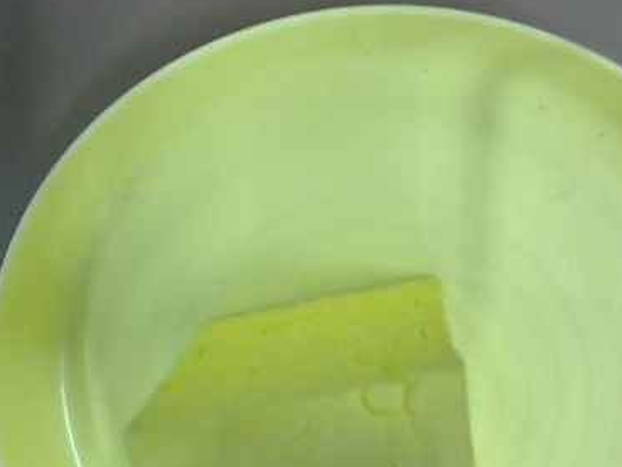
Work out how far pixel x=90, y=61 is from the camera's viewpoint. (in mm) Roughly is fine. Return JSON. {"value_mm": 191}
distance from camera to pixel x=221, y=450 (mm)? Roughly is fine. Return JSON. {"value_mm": 145}
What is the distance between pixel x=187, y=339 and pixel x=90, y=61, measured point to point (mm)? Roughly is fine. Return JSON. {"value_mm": 74}
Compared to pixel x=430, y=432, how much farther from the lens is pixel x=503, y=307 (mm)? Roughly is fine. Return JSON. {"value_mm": 48}
